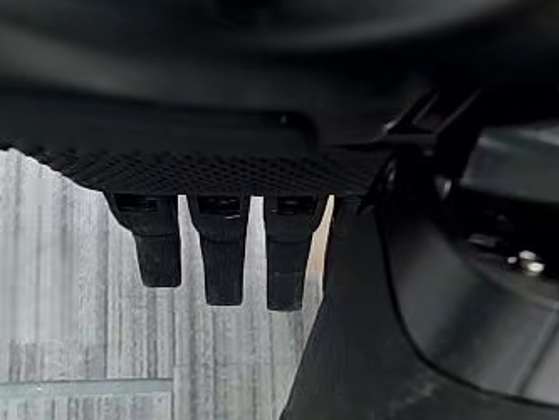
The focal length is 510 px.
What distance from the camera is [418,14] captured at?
0.048 metres

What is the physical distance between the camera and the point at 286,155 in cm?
6.7

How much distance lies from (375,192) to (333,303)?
16 millimetres

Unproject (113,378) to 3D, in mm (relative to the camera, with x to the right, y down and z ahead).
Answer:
(-181, 183, 531)

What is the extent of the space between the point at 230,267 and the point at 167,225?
40 mm

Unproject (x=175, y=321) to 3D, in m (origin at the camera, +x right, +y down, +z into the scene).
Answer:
(-0.119, 0.127, 0.565)

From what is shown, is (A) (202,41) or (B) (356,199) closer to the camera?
(A) (202,41)

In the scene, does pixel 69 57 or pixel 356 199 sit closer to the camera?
pixel 69 57

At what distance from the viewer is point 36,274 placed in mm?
549

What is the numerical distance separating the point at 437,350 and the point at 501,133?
0.023 metres

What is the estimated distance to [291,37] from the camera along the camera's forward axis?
50 mm

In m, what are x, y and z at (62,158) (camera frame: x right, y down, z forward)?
(-0.034, -0.008, 0.082)

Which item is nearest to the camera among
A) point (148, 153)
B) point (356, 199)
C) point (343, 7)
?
point (343, 7)

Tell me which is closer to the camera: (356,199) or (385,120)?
(385,120)

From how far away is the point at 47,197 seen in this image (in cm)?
58.0

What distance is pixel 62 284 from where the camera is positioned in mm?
552

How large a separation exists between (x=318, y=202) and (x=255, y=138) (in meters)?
0.059

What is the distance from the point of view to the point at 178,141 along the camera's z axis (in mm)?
63

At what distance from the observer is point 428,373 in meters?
0.056

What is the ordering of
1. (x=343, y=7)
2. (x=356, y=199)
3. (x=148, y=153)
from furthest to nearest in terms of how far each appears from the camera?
(x=356, y=199) → (x=148, y=153) → (x=343, y=7)

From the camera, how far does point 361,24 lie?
4.8 cm

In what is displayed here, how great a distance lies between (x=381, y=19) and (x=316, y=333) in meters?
0.043
